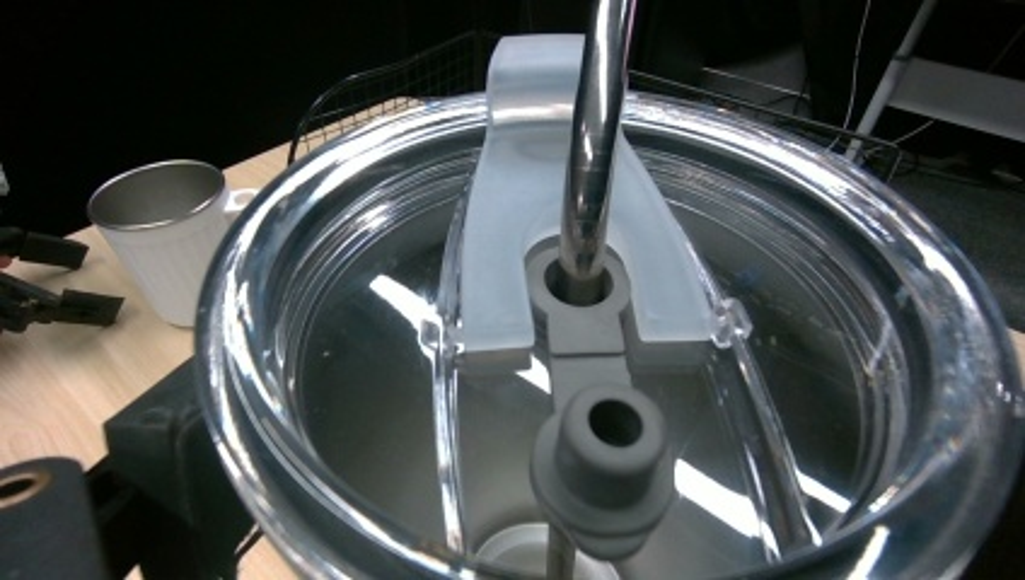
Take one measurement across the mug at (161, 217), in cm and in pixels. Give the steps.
Actual size ~ 9.5 cm
Edges: (133, 276), (189, 161)
Size in the image = sqrt((189 - 133)**2 + (276 - 161)**2) = 128 px
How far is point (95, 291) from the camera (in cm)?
43.6
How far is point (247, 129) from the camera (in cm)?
119.8
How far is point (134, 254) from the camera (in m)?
0.348
